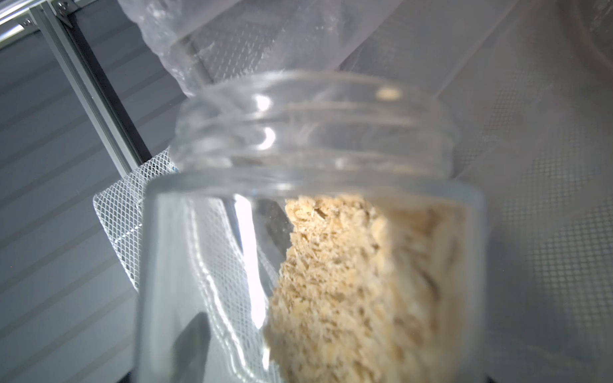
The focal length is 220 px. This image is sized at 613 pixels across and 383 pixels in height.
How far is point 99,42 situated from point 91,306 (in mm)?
414

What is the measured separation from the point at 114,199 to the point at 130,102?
213 mm

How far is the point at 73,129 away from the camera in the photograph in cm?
36.2

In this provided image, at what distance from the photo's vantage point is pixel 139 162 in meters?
0.36

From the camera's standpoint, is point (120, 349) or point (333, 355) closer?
point (333, 355)

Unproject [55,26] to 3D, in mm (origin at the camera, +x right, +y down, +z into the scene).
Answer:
(-428, -263, 374)

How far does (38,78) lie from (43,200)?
0.644 feet

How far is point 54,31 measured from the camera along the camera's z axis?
1.232 ft

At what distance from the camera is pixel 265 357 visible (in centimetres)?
8.4

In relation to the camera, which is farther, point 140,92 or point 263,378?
point 140,92

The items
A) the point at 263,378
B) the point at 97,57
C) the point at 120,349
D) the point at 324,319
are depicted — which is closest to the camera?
the point at 324,319

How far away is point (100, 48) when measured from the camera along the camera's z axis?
38.6 cm

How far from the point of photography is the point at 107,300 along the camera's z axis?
0.34 metres

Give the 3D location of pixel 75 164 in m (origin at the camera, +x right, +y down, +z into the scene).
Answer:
(-0.374, -0.042, 0.354)

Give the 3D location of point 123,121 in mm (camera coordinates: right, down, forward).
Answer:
(-311, -111, 374)

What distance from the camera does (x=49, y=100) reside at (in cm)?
36.5

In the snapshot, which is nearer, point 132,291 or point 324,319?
point 324,319

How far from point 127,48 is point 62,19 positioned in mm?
116

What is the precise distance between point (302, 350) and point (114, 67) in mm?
519

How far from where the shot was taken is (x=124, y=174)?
355 millimetres

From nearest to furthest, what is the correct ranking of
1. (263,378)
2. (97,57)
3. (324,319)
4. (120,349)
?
(324,319)
(263,378)
(120,349)
(97,57)

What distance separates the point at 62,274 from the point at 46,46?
1.198 ft

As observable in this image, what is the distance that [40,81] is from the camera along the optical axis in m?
0.37
